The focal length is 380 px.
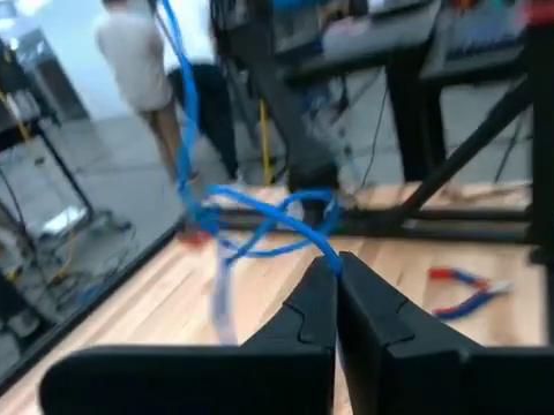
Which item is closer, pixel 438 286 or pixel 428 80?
pixel 438 286

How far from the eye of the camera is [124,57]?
2652mm

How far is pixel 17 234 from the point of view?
9.557 feet

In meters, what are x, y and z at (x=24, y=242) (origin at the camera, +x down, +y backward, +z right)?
(0.272, -2.959, -1.940)

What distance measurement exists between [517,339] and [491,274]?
0.353 ft

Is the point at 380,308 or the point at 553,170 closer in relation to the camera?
the point at 380,308

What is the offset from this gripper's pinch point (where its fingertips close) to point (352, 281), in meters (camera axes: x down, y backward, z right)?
(-0.003, 0.025, 0.001)

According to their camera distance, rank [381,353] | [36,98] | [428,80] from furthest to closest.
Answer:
[36,98] → [428,80] → [381,353]

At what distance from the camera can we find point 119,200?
11.734ft

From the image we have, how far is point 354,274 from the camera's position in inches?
3.46

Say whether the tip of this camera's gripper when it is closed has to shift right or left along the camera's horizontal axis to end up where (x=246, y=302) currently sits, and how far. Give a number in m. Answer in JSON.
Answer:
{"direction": "left", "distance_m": 0.065}

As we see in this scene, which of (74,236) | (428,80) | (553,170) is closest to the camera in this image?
(553,170)

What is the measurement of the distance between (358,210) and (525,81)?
34.9cm

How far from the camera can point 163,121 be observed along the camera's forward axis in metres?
3.063

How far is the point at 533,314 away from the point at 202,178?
302.8 centimetres

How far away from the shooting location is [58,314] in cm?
224.2

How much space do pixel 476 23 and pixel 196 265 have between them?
3.101ft

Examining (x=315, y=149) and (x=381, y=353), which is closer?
(x=381, y=353)

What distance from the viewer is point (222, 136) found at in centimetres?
269.4

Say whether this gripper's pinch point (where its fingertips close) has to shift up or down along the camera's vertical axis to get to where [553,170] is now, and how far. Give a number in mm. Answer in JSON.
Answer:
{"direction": "up", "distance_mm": 66}

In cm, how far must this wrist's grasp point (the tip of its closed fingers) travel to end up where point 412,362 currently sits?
5.9

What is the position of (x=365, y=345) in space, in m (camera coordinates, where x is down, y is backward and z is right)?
(0.026, -0.069, 0.017)

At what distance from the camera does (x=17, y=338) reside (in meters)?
2.029

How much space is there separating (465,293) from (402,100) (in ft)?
1.919

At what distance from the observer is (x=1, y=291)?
1896 mm

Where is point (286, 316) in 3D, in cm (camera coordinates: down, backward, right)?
(2.0, -6.9, 0.2)

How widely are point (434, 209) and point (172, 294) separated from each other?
49.2 cm
